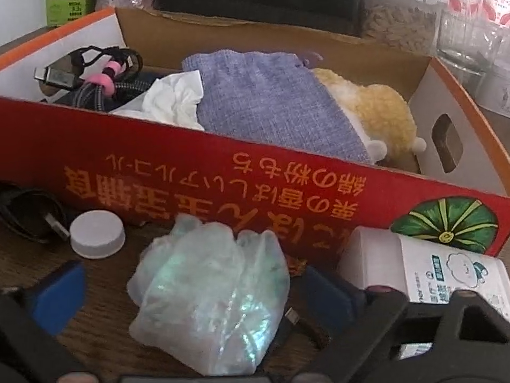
**To carry the lid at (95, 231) over to the yellow plush toy, should the arm head toward the right side of the frame?
A) no
B) yes**
B) yes

**Someone sees this photo directly on a screen. Which half, left or right, should they look at to find the lid?
A) right
B) left**
B) left

